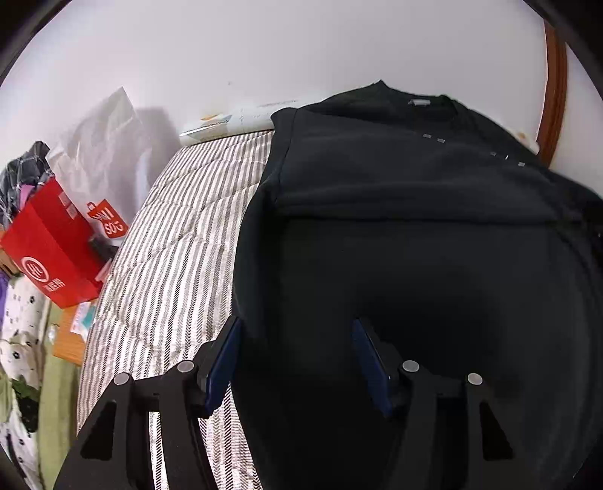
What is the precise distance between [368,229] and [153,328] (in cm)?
17.4

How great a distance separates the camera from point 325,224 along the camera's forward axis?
0.177 meters

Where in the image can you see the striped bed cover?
(181, 245)

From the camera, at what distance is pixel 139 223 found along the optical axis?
218 mm

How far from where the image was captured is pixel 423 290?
0.431 ft

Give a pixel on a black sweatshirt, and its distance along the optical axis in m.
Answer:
[396,181], 0.200 m

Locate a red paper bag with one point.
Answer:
(52,245)

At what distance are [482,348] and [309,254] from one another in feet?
0.438

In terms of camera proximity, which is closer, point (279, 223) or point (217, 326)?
point (217, 326)

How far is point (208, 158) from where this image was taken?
0.983ft

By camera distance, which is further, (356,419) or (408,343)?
(408,343)

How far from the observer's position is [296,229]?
0.578 feet

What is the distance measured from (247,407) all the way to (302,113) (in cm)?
35.6

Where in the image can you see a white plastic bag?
(109, 150)

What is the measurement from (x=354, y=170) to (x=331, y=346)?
0.510 feet

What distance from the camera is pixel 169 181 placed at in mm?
271

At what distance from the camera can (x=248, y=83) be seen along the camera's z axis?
316 mm

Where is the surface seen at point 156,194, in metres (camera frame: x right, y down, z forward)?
(-0.184, -0.085, 0.255)

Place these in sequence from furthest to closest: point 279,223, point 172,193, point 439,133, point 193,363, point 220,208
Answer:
point 439,133 > point 172,193 > point 220,208 > point 279,223 > point 193,363

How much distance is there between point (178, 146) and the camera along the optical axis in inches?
15.07

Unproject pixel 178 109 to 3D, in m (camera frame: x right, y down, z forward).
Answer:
(-0.225, -0.285, 0.330)
